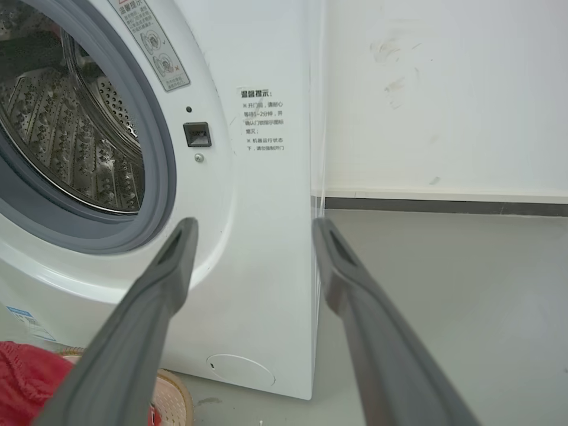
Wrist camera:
What is the distance between the camera and the point at (28, 402)?
approximately 228 mm
When you look at this photo, can you tell me which of the two, the point at (349, 218) or the point at (344, 26), is positioned farther away from the camera that took it?
the point at (349, 218)
Give me the depth of the point at (5, 143).
approximately 391 mm
What's the range from the camera to the point at (514, 404)?
approximately 501 mm
